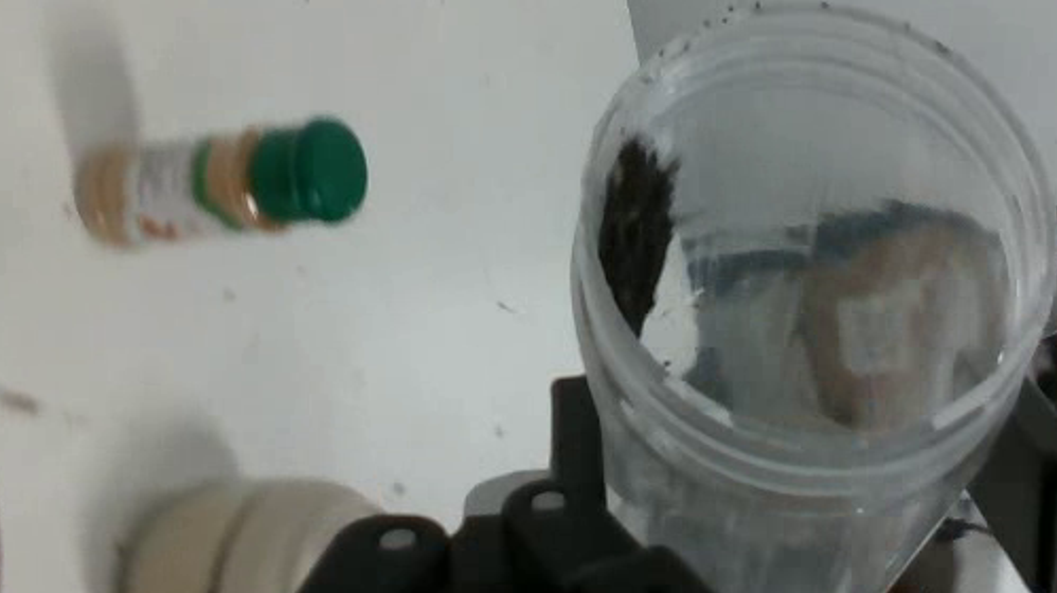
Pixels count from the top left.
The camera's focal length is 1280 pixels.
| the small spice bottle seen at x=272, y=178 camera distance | 418 millimeters |
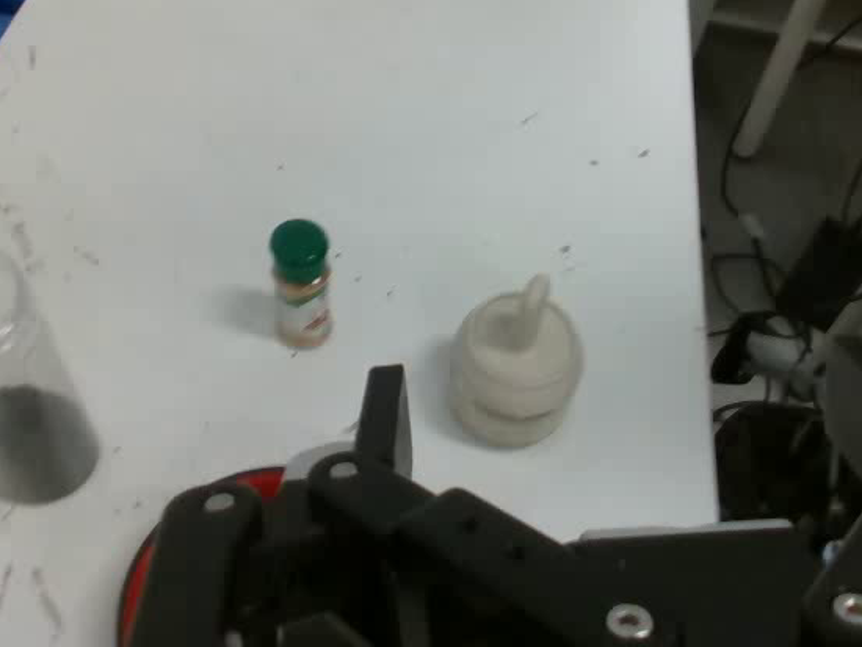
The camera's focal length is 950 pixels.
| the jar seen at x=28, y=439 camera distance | 503 millimeters |
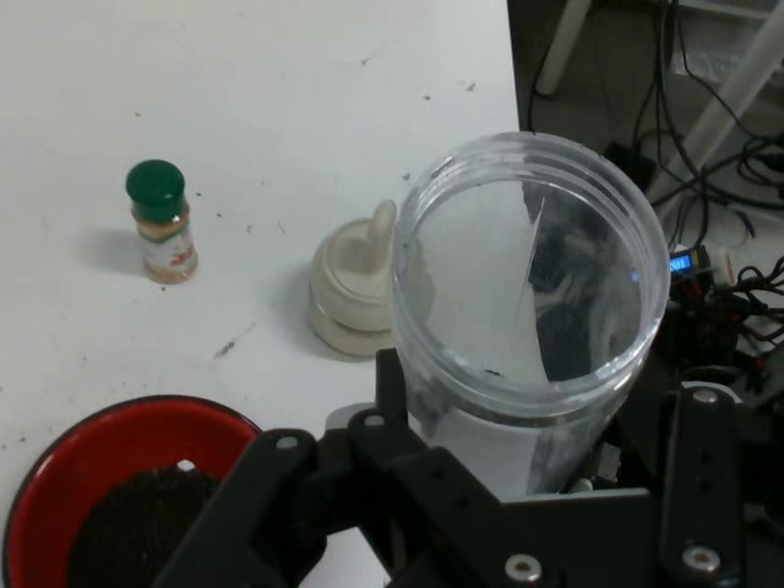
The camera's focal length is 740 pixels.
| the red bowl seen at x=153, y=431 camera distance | 452 millimeters |
